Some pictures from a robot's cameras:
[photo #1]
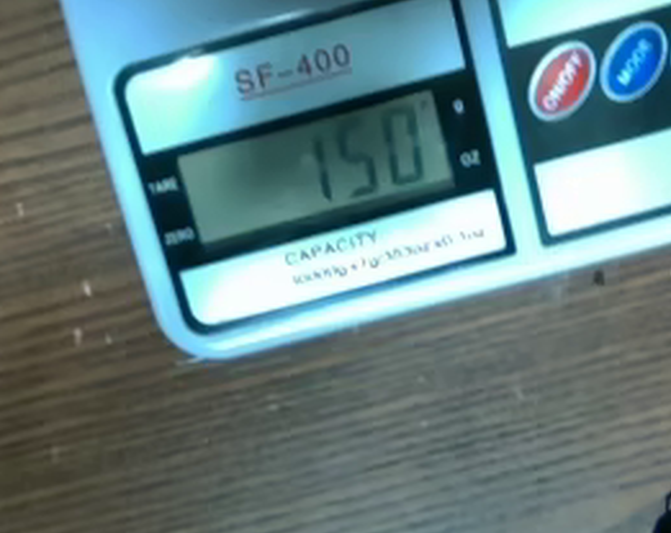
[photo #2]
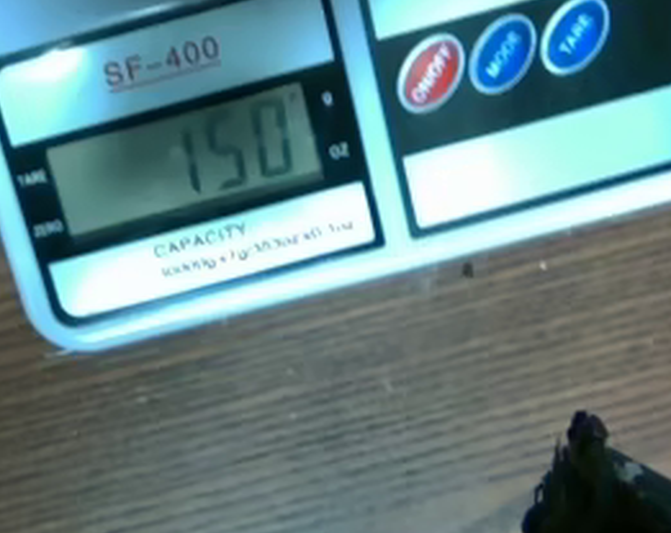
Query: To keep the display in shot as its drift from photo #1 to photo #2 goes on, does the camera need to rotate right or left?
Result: left
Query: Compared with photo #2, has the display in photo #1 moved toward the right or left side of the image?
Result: right
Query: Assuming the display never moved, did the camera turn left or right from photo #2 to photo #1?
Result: left
